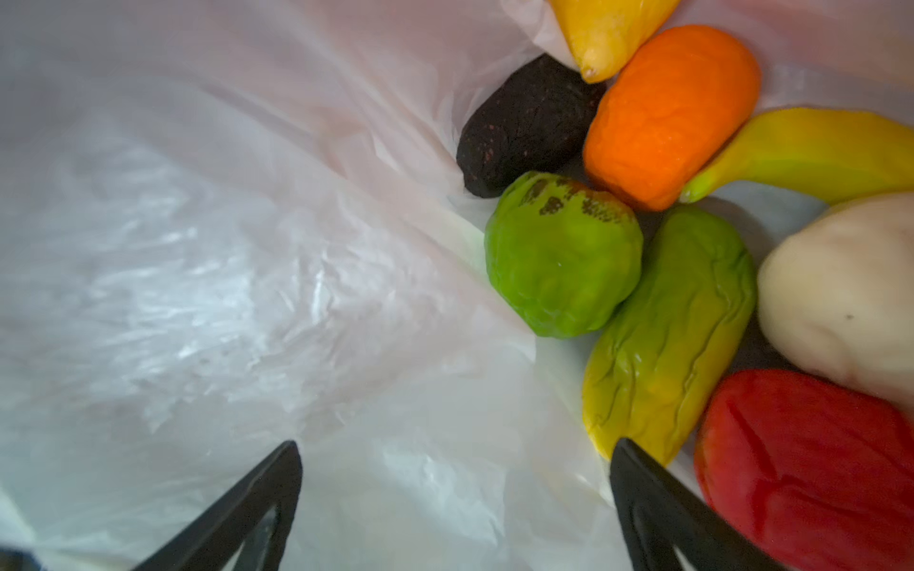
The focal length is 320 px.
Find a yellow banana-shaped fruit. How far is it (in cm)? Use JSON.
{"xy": [607, 28], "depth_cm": 14.3}
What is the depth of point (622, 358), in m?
0.155
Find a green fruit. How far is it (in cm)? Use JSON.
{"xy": [563, 234], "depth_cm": 14.6}
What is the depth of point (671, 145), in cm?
14.2
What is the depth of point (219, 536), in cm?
6.4
